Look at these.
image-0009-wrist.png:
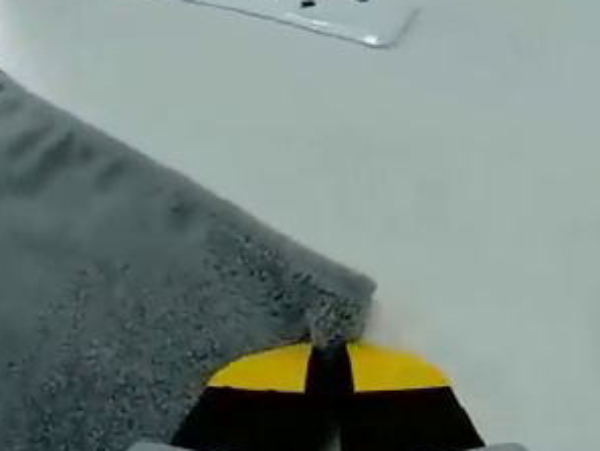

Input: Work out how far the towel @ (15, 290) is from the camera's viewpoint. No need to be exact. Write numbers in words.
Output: fourteen centimetres
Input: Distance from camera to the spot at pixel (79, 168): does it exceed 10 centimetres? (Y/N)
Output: Y
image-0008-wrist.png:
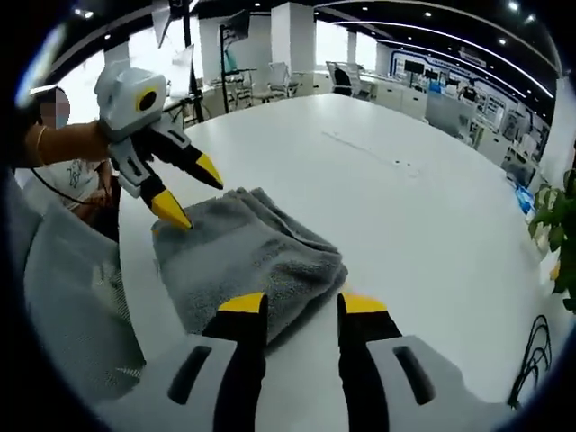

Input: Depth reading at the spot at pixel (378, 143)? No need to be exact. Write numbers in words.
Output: forty-eight centimetres
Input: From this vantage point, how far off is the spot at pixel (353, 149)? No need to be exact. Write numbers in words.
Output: forty-four centimetres
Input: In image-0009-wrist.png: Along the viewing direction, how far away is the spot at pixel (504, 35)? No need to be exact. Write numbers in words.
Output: twenty centimetres
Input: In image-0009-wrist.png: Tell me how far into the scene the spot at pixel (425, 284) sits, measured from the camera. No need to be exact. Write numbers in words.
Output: fourteen centimetres
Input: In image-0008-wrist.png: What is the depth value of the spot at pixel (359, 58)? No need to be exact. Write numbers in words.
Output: four hundred fifty centimetres
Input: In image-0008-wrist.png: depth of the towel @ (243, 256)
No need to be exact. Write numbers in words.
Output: nineteen centimetres
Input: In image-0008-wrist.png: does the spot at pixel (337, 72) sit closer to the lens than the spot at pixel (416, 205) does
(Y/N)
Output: N
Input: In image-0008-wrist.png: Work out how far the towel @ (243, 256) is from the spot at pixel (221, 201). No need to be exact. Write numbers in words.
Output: nine centimetres
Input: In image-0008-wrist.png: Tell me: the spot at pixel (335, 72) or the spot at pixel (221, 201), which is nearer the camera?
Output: the spot at pixel (221, 201)
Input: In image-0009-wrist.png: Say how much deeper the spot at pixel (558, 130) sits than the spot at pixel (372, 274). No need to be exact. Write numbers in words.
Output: two centimetres
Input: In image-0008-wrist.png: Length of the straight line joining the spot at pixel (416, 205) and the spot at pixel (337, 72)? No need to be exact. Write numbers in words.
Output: two hundred fifty-five centimetres
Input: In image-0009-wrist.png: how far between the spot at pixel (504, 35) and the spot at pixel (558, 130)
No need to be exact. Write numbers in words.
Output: eight centimetres
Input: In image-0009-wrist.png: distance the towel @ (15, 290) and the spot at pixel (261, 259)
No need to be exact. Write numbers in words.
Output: ten centimetres
